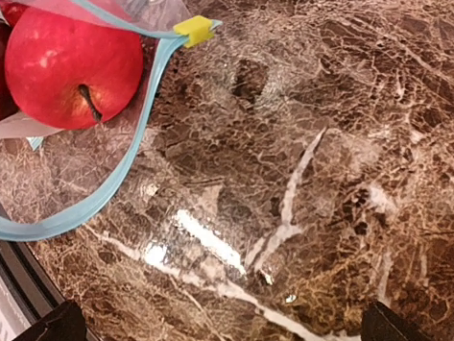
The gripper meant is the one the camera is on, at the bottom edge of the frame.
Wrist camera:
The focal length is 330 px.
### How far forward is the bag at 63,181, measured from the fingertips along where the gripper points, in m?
Close to 0.12 meters.

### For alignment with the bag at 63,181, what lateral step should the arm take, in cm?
Estimate: 11 centimeters to the left.

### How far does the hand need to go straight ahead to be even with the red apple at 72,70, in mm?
75 millimeters from the fingertips.

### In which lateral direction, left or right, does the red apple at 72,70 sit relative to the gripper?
It's left for the red apple at 72,70.

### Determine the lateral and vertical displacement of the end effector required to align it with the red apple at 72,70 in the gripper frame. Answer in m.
Shift 0.07 meters to the left and 0.06 meters up.

